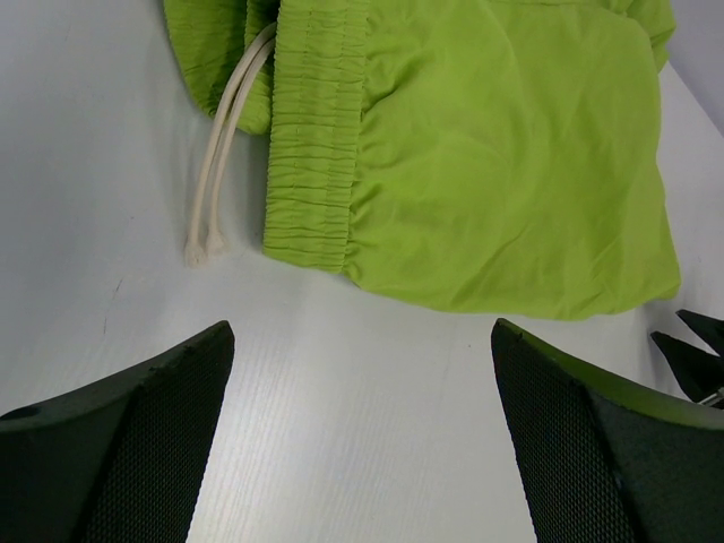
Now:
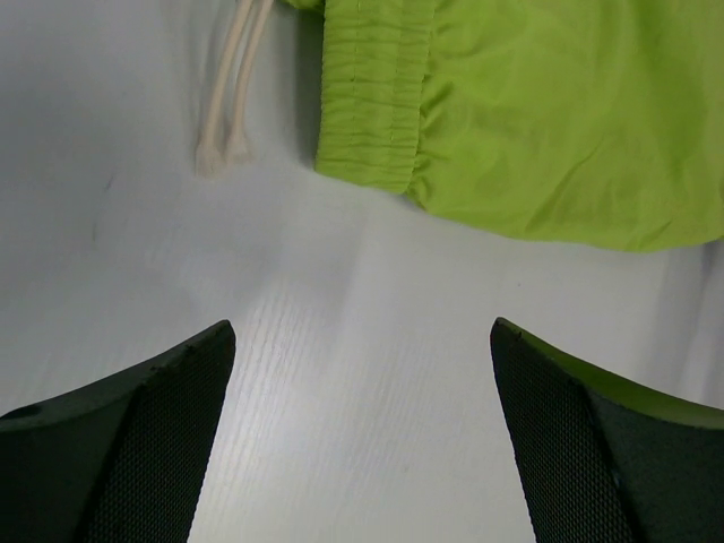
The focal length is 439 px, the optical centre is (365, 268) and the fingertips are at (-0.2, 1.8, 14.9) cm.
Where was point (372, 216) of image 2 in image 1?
[315, 292]
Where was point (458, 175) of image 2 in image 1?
[385, 259]
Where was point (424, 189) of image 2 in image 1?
[356, 271]
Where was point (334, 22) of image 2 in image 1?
[277, 143]
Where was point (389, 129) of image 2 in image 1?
[323, 224]
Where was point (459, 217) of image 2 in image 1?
[391, 294]
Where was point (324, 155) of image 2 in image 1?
[268, 244]
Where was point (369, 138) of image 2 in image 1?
[305, 231]
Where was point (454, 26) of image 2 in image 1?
[377, 144]
